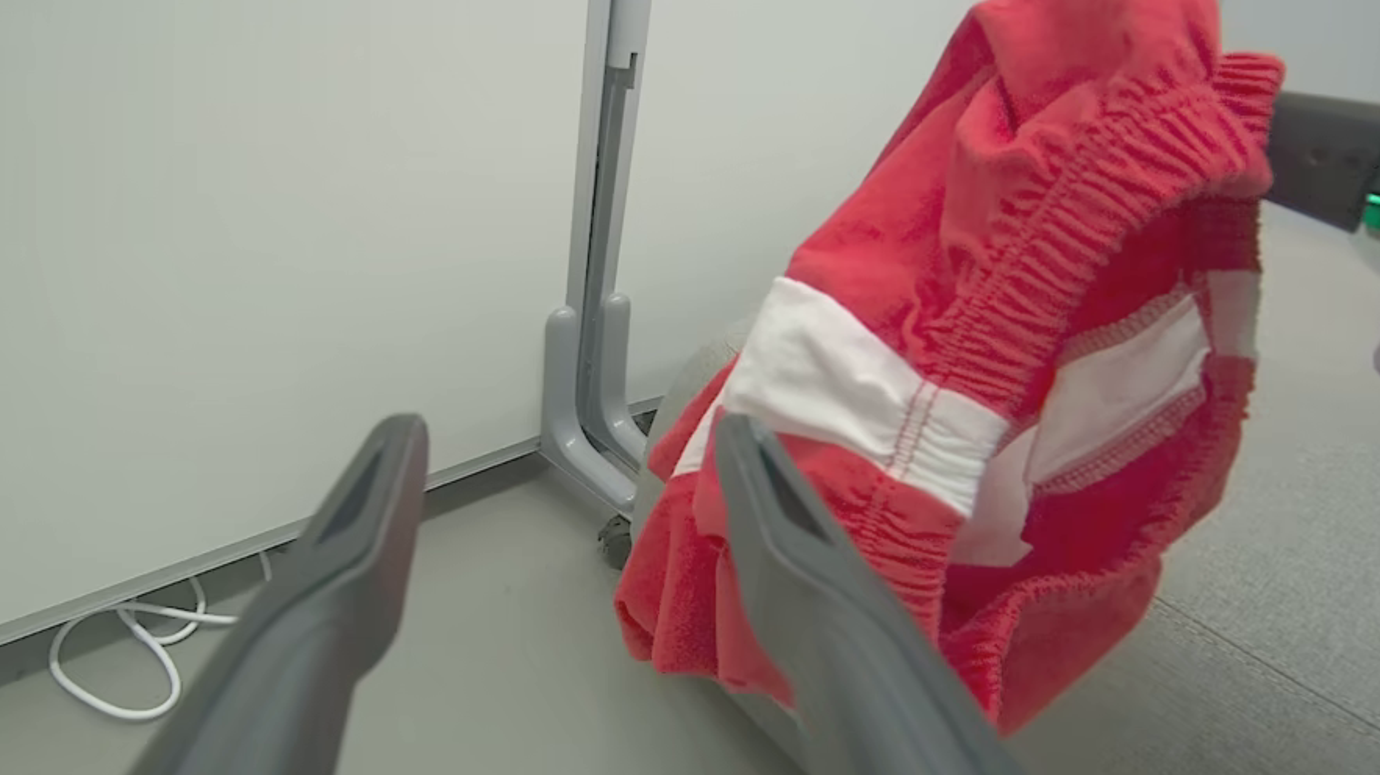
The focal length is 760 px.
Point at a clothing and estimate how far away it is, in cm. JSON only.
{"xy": [996, 364], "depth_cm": 14.2}
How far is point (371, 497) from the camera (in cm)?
8.9
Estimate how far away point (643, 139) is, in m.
0.805
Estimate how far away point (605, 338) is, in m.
0.893
